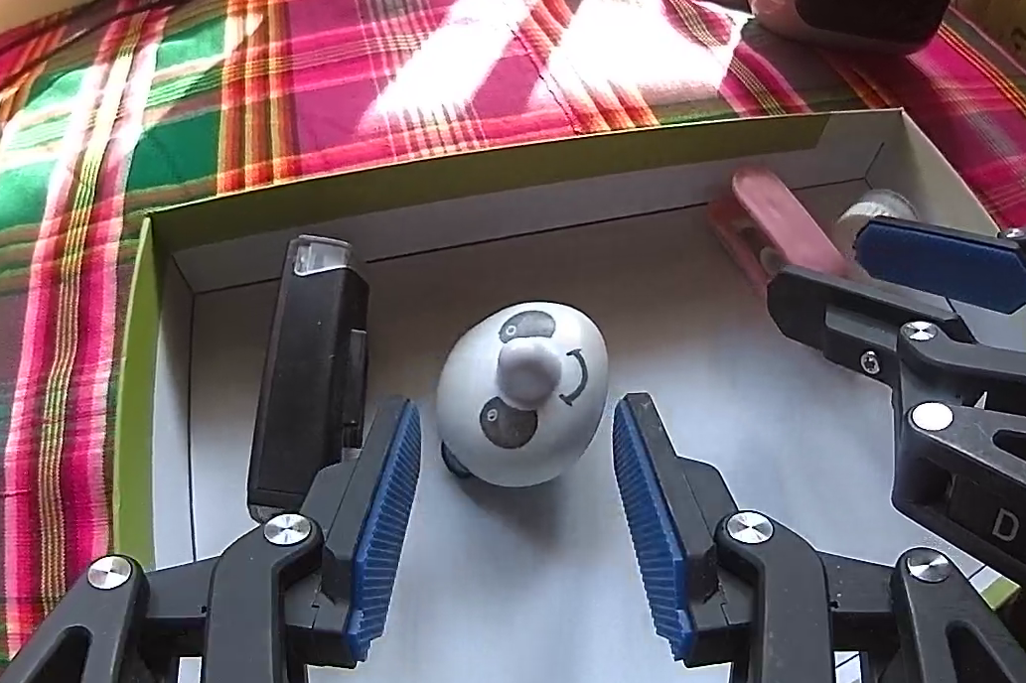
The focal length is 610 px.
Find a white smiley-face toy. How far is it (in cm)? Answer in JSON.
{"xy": [523, 385], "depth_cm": 12.2}
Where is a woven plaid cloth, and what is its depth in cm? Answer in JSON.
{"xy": [463, 9], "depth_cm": 26.3}
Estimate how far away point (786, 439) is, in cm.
14.3
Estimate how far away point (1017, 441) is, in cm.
6.7
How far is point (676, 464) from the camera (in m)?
0.092
